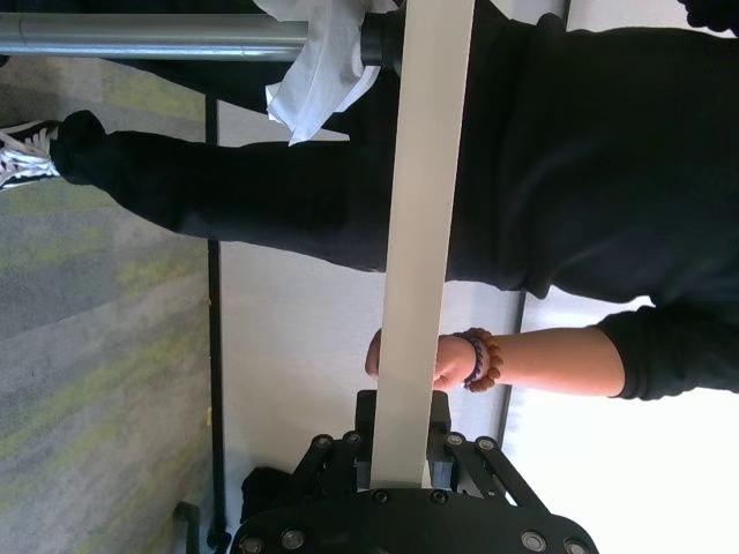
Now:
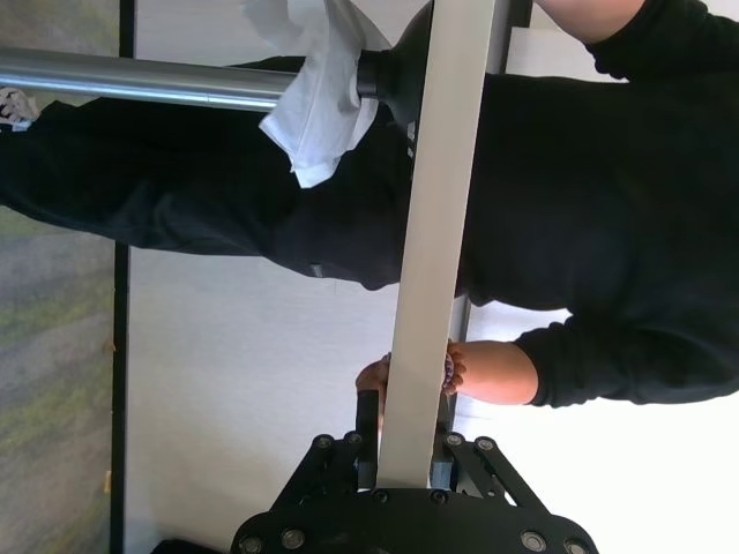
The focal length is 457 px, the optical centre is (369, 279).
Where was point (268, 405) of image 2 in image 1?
[343, 352]
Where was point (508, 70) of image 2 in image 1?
[569, 24]
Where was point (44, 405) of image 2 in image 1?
[160, 348]
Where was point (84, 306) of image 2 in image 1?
[186, 265]
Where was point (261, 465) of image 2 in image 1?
[338, 405]
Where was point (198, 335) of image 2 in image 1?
[280, 290]
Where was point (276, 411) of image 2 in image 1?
[350, 357]
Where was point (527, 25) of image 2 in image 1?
out of view
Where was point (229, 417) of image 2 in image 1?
[309, 362]
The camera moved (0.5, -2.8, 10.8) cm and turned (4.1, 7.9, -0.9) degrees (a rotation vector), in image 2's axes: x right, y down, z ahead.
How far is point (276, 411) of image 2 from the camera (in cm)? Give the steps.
Match in image 1: (350, 357)
Lens distortion: small
Without the rotation = (350, 357) rotated by (-4.1, -7.9, 0.9) degrees = (284, 392)
Parallax in y = 392 - 411 = -19 px
Pixels from centre = 392 - 279 = 113 px
Depth = (focal length × move down - pixels from centre × move ahead) / parallax = (457 × (-2.8) - 113 × 10.8) / (-19) = (-1279.6 - 1220.4) / (-19) = -2500 / (-19) = 131.6 cm
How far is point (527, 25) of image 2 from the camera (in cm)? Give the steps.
Match in image 1: out of view, so can't triangulate
Depth ≈ 109.6 cm
